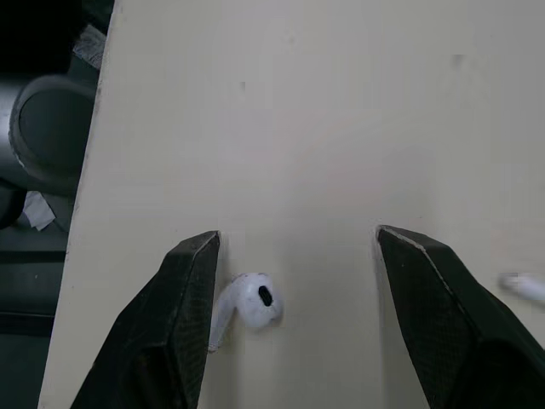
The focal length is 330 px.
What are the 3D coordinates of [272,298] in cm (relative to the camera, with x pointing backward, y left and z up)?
(-10.4, 0.1, -2.9)

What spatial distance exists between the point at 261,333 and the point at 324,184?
0.052 meters

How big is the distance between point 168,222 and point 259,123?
0.152 ft

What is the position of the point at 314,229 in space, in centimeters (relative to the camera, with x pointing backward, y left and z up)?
(-10.9, -1.3, -0.8)

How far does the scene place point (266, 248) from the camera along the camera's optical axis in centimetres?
10.8

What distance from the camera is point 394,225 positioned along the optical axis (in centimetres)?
10.8

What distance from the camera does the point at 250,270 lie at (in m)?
0.107

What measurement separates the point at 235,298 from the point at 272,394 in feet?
0.103

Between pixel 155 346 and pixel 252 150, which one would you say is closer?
pixel 155 346

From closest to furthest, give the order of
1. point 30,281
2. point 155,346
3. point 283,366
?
1. point 155,346
2. point 283,366
3. point 30,281

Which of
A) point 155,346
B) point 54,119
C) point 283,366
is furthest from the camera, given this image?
point 54,119

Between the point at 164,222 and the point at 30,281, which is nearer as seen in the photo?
the point at 164,222

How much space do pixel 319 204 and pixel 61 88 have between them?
0.251 m

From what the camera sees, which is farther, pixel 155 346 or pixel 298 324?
pixel 298 324

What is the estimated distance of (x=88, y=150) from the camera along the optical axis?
116 mm

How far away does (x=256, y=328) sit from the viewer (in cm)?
10.2

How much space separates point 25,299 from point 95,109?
3.228 ft

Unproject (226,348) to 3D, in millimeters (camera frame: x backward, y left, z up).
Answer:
(-103, 15, -44)

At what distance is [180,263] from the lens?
0.074m

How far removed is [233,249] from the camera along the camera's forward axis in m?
0.108

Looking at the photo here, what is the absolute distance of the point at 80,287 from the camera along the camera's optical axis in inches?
4.33

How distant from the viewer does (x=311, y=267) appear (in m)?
0.107
